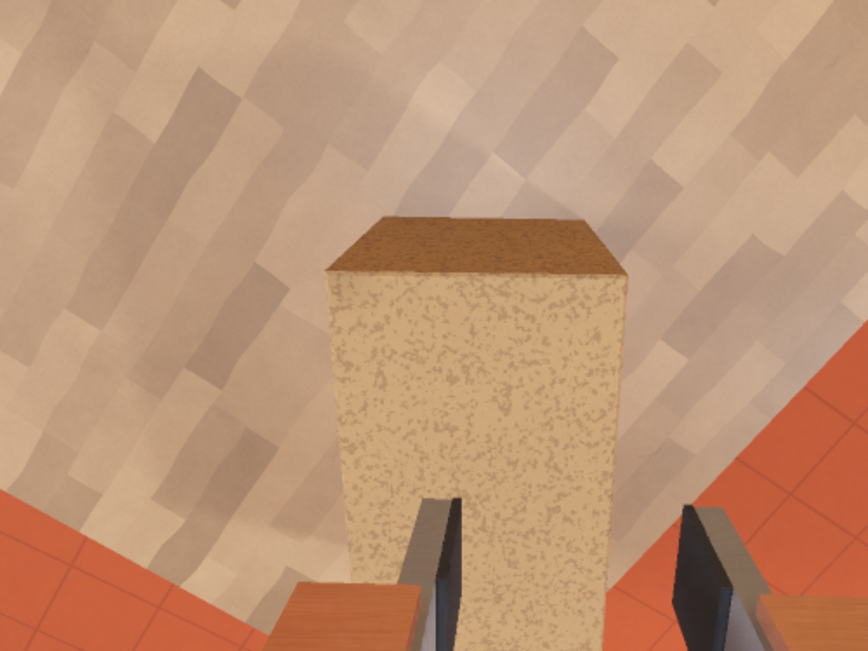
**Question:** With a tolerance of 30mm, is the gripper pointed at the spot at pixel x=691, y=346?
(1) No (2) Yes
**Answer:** (1) No

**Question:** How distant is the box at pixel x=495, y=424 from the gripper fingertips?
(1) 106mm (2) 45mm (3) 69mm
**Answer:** (3) 69mm

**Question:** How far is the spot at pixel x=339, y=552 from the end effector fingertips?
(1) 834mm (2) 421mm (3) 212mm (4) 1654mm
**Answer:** (3) 212mm

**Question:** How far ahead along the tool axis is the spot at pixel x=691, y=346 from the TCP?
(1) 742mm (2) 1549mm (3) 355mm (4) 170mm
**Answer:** (4) 170mm

